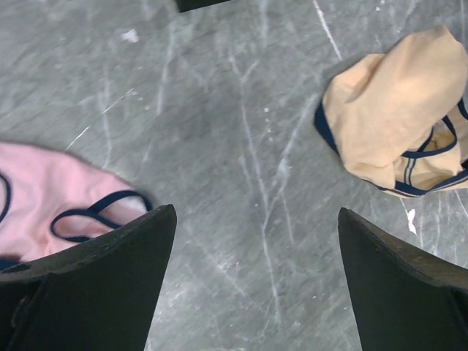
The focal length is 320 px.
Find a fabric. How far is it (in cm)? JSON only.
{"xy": [395, 124], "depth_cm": 31.3}
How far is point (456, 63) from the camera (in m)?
0.299
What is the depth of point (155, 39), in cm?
27.8
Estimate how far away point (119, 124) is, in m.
0.274
